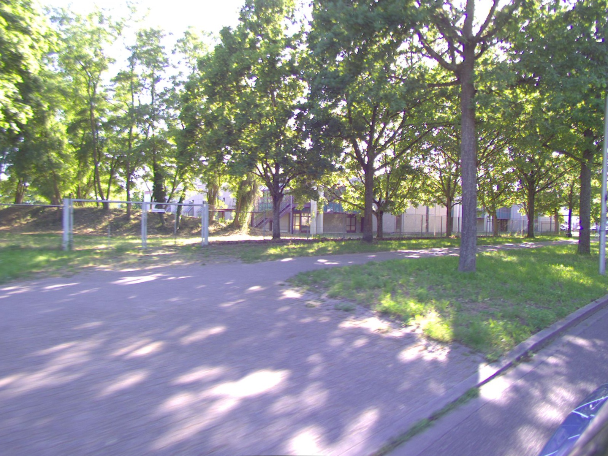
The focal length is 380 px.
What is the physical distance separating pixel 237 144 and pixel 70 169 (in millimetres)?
25830

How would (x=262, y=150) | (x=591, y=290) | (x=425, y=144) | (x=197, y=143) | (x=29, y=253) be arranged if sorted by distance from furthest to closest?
(x=425, y=144), (x=197, y=143), (x=262, y=150), (x=29, y=253), (x=591, y=290)

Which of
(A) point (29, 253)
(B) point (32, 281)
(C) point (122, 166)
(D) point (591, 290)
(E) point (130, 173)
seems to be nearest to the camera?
(B) point (32, 281)

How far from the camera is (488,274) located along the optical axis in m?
9.21

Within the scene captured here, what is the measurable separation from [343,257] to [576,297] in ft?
21.3

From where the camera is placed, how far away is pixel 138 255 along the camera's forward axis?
11.8 metres

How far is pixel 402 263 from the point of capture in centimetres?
1054

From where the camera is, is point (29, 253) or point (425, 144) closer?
point (29, 253)

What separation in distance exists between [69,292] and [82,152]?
26.8m

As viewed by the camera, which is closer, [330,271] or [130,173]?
[330,271]

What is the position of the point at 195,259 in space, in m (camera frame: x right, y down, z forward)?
(-3.31, 0.92, 11.30)

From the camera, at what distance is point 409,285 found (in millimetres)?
7806

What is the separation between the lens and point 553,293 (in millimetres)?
7653

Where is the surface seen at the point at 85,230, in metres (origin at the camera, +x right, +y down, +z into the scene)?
(-16.09, 0.17, 26.85)

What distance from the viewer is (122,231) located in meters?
27.8

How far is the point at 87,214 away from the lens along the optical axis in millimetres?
29185

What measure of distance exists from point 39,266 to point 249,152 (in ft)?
26.8

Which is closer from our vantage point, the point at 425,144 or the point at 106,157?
the point at 425,144

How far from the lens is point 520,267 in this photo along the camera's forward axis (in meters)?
11.2

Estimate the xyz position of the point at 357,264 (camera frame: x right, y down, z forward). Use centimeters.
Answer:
(145, 96, 1045)

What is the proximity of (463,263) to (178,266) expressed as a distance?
732cm

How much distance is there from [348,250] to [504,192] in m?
34.5

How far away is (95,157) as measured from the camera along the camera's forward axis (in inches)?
1260
